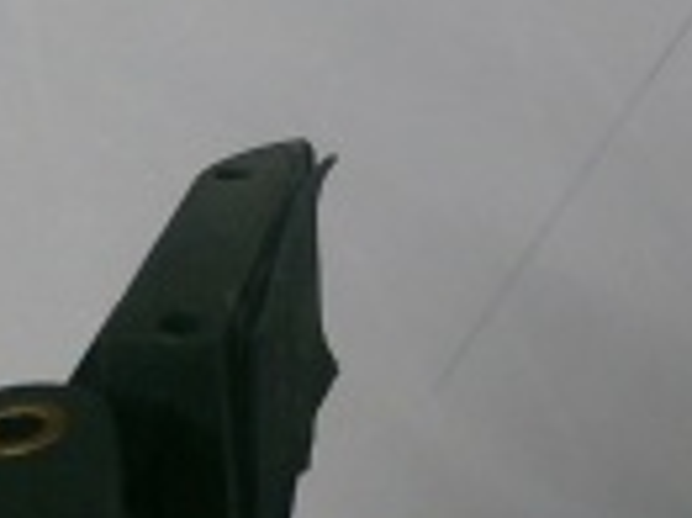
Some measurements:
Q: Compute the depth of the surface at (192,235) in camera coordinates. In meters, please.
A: 0.091 meters.
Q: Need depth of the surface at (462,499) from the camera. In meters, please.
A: 0.160 meters.
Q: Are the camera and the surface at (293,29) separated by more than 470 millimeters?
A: No.
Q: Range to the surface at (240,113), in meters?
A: 0.203 meters.
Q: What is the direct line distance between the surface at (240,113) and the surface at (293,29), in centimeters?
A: 2.0 centimeters.
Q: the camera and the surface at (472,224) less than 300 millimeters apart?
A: Yes.
